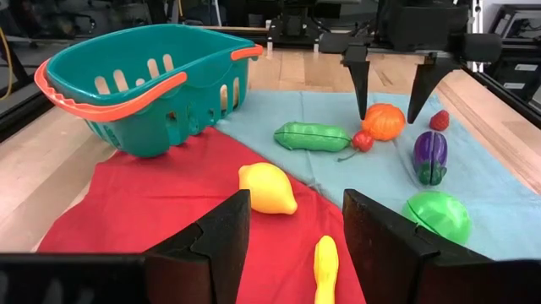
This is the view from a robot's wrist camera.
(1) If a torch held at the camera lights two identical objects, which ends up lit more strongly, the lemon located at x=266, y=187 or the red berry located at x=439, y=120?
Solution: the lemon
(2) If I drag the red berry located at x=439, y=120 straight away from the lemon located at x=266, y=187, which way does it move in the image, left or right?
Solution: right
(3) If the image were displayed upside down on a monitor, which of the green fruit located at x=438, y=214 or the red berry located at x=439, y=120 would a viewer see further down the screen?
Solution: the red berry
(4) Looking from the camera, should the label 'the green fruit located at x=438, y=214 is on the right of the lemon located at x=266, y=187' be rejected?
Solution: no
(5) Does the red berry located at x=439, y=120 fail to be farther from the camera than the green fruit located at x=438, y=214?
Solution: no
